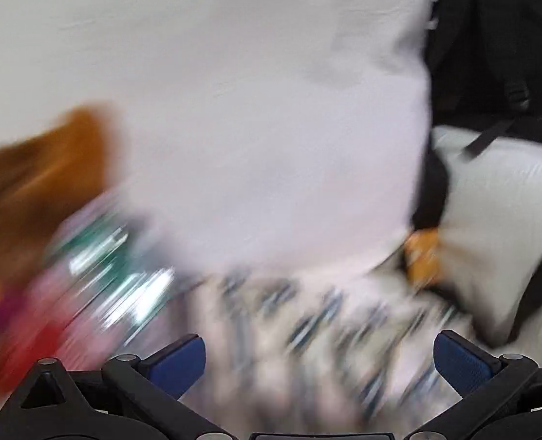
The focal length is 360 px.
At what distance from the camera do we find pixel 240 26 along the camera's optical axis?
351 millimetres

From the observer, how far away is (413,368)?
0.281m

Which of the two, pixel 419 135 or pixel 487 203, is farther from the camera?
pixel 419 135

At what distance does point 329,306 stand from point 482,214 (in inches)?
7.97

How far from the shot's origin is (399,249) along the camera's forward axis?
42.9 cm

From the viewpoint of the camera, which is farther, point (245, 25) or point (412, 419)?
point (245, 25)

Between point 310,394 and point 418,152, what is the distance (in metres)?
0.306

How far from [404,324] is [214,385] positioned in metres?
0.209

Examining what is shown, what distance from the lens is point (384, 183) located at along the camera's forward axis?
16.02 inches

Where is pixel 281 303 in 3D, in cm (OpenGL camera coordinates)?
(1.1, -9.4, -39.9)

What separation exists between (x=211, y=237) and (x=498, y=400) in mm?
349

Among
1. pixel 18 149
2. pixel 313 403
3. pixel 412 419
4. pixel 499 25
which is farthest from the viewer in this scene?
pixel 499 25

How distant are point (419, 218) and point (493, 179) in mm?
105

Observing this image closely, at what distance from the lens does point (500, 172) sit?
0.346 metres

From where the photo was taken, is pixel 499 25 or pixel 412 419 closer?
pixel 412 419

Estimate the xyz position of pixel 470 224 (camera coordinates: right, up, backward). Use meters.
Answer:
(0.226, -0.003, -0.368)

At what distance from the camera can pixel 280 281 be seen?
41.6cm

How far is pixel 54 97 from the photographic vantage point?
33.2 centimetres

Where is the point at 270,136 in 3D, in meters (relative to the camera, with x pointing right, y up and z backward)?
(-0.002, 0.088, -0.376)

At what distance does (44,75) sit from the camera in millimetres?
324

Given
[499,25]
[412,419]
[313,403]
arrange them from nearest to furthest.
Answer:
[412,419], [313,403], [499,25]

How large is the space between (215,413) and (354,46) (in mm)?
413

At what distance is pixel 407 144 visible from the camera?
40.6 centimetres
